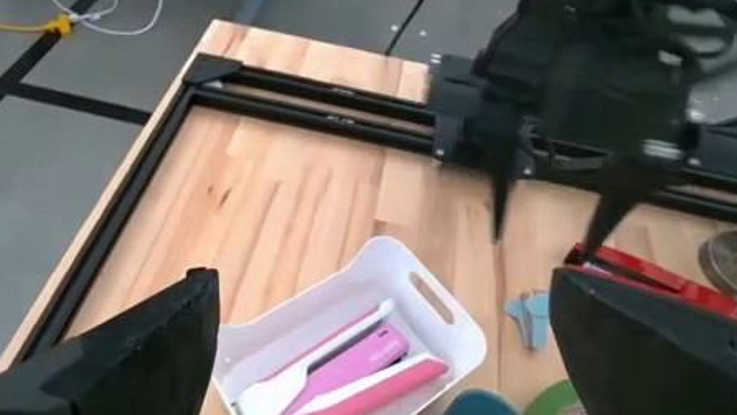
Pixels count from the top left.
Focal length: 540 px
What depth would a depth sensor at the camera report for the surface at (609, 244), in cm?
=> 63
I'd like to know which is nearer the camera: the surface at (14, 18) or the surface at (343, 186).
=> surface at (343, 186)
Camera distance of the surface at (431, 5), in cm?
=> 254
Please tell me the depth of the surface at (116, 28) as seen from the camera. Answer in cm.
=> 210
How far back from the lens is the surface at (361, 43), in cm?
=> 228
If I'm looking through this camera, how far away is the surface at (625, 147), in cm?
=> 26
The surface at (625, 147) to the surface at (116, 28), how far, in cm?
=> 228
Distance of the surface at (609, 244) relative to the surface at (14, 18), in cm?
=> 234
